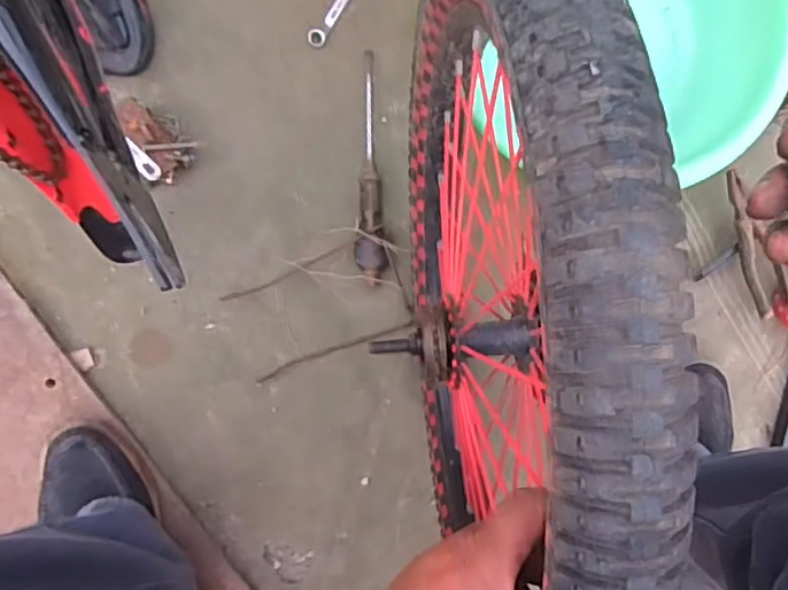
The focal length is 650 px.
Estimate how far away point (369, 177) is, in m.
0.667
